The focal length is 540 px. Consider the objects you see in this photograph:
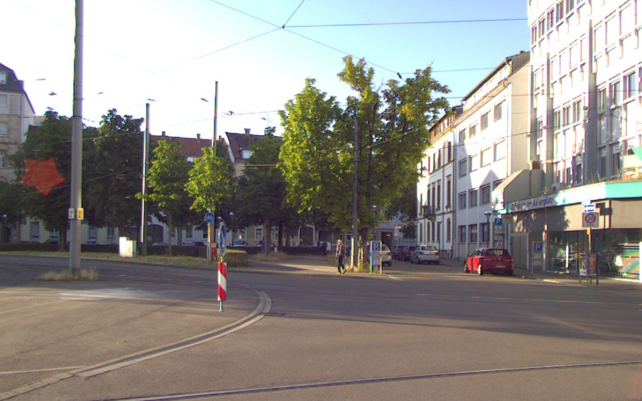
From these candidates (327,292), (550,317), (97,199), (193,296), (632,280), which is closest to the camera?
(550,317)

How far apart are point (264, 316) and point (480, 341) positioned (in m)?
3.83

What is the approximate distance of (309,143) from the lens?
108 ft

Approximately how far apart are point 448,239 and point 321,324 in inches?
1828

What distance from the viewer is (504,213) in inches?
1341

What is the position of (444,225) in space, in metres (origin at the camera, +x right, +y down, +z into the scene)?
(12.37, 2.42, 55.24)

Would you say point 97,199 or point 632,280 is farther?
point 97,199

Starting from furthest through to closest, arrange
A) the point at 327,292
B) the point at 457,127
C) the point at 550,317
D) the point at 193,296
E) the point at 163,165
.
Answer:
the point at 457,127 > the point at 163,165 > the point at 327,292 > the point at 193,296 > the point at 550,317

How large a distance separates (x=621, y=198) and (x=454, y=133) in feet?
101

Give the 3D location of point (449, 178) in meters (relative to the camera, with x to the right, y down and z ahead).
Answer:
(12.40, -2.02, 53.77)

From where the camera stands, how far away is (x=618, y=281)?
22.0m

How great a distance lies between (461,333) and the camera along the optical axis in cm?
859

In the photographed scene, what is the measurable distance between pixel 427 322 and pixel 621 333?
2.99 meters

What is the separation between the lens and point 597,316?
10.9 m

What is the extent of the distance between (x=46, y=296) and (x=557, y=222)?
2300 cm

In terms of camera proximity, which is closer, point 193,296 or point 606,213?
point 193,296

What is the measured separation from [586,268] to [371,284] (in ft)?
33.3

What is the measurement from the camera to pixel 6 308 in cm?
972

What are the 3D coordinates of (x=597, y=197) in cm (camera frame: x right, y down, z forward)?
(1143, -10, 2330)

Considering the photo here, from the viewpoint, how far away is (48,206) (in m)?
47.0

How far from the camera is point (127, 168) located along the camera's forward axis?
139 ft

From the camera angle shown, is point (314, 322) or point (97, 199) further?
point (97, 199)

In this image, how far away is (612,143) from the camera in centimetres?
2702
